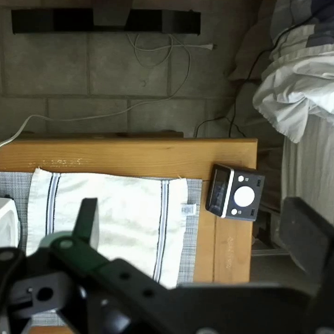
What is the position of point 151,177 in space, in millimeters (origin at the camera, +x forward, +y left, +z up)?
(689, 33, -22)

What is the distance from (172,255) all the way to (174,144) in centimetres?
23.4

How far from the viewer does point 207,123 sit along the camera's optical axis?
143.3 centimetres

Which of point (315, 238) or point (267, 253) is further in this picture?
point (267, 253)

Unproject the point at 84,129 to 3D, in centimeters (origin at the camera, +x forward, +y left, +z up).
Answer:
(133.1, 33.1, 15.1)

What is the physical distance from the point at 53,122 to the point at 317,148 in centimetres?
92.8

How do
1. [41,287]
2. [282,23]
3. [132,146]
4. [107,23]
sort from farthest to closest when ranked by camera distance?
[107,23], [282,23], [132,146], [41,287]

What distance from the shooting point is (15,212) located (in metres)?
0.62

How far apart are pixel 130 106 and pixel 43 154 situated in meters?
0.76

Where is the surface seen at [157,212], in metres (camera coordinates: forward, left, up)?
(0.700, 0.020, -0.095)

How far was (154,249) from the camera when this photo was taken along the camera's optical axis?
0.71m

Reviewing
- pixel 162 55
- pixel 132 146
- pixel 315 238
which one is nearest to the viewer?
pixel 315 238

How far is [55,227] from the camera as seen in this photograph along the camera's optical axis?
664 mm

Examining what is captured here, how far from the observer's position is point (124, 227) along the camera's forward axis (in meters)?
0.69

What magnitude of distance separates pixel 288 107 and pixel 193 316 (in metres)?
0.78

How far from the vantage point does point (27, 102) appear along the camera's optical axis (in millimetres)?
1266

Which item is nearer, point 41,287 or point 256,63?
point 41,287

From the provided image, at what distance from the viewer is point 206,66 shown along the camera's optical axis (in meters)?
1.39

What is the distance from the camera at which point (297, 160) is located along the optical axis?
927 millimetres

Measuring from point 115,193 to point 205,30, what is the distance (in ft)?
3.09

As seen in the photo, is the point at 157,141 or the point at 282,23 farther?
the point at 282,23

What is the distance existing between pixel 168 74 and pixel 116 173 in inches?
31.43

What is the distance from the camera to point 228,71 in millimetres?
1414
